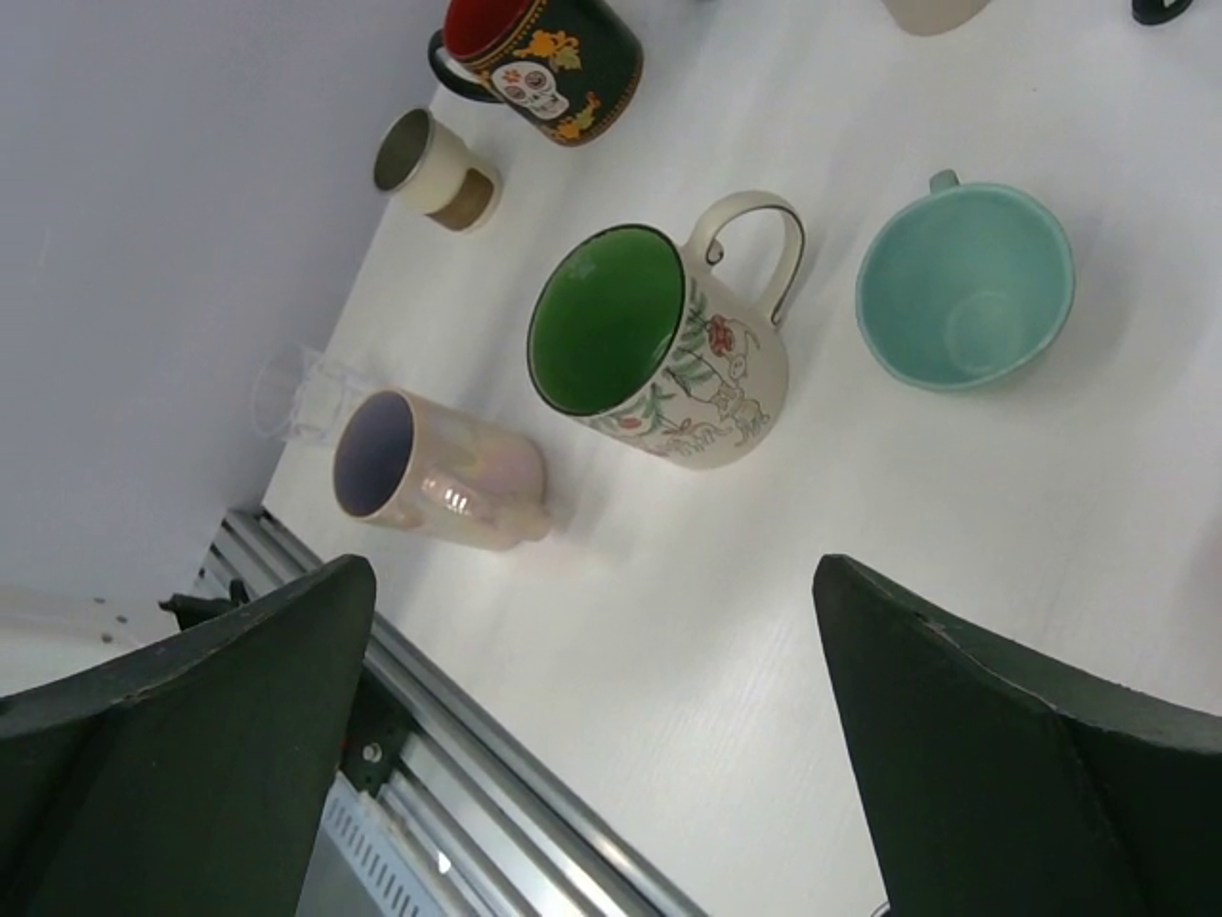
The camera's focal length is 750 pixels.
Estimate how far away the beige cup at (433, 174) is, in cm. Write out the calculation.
Physical size ≈ 10.5 cm
Edges: (387, 136), (486, 219)
Size in pixels = √((486 - 387)² + (219 - 136)²) = 129 px
Depth = focal length × physical size / size in pixels = 750 × 10.5 / 129 = 61.0 cm
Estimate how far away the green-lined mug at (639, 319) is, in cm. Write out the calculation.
Physical size ≈ 13.4 cm
Edges: (536, 307), (779, 336)
Size in pixels = √((779 - 536)² + (336 - 307)²) = 245 px
Depth = focal length × physical size / size in pixels = 750 × 13.4 / 245 = 41.0 cm
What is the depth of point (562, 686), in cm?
47.0
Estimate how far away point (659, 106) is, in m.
0.547
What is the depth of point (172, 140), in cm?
66.8
